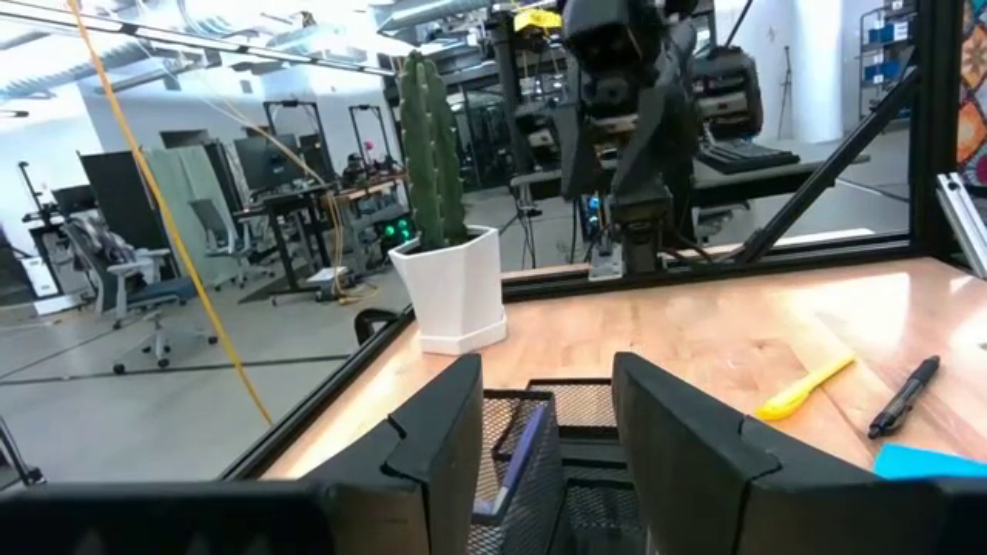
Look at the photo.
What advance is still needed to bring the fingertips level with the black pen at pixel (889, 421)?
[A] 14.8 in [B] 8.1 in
[B] 8.1 in
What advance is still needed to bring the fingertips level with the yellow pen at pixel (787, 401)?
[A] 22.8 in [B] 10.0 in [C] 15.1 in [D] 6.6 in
[B] 10.0 in
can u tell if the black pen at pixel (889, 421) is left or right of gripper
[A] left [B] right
[B] right
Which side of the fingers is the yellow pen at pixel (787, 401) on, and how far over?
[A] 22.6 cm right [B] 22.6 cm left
[A] 22.6 cm right
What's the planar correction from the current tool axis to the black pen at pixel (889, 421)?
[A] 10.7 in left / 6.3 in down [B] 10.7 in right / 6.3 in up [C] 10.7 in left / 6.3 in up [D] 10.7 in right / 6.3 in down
[D] 10.7 in right / 6.3 in down
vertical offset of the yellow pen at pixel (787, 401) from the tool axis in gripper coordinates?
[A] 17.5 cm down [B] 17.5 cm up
[A] 17.5 cm down
